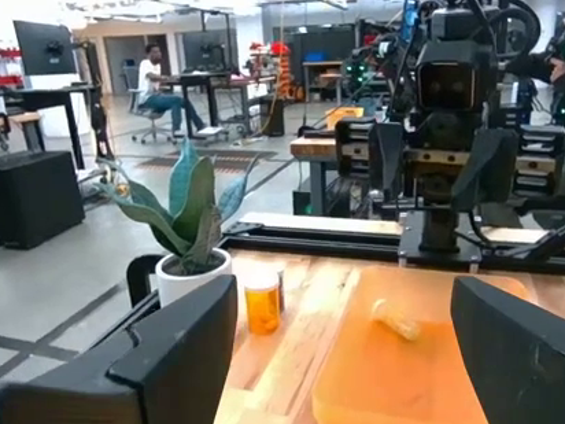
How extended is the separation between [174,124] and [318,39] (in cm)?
203.4

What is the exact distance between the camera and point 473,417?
41.1 centimetres

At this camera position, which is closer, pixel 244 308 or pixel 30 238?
pixel 244 308

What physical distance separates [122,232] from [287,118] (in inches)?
104.64

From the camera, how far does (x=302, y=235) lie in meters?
0.85

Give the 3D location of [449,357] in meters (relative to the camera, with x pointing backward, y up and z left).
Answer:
(-0.497, -0.168, -0.193)

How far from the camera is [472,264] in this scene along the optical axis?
0.68 metres

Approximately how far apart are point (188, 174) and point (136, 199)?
0.07 m

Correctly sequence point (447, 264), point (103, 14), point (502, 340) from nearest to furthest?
point (502, 340)
point (447, 264)
point (103, 14)

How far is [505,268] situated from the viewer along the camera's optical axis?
0.68 metres

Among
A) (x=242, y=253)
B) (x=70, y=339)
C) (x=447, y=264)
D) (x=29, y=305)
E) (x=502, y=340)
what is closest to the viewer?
(x=502, y=340)

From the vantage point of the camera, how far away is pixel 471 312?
9.3cm

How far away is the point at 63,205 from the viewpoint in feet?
11.87

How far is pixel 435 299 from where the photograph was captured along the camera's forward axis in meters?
0.56

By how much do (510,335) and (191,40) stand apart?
5.92 m

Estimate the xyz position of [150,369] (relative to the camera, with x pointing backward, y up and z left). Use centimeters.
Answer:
(-6.3, -2.2, 1.8)

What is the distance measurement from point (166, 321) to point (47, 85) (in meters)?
4.63

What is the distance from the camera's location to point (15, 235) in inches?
131.56

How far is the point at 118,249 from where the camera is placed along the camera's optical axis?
3.26 metres

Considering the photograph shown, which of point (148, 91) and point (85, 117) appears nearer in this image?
point (85, 117)

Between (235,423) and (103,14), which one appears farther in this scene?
(103,14)

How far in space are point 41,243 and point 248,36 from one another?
3.34m

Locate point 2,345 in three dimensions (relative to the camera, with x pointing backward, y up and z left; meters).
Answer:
(-2.208, -0.643, 1.349)
